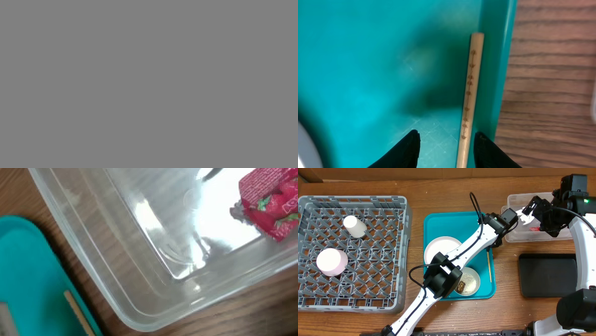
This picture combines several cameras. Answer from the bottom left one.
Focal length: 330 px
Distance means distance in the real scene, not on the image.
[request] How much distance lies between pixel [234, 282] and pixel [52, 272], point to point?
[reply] 18.2 cm
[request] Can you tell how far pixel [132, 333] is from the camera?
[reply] 31.7 cm
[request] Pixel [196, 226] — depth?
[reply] 28.6 cm
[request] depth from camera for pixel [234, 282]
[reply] 27.6 cm
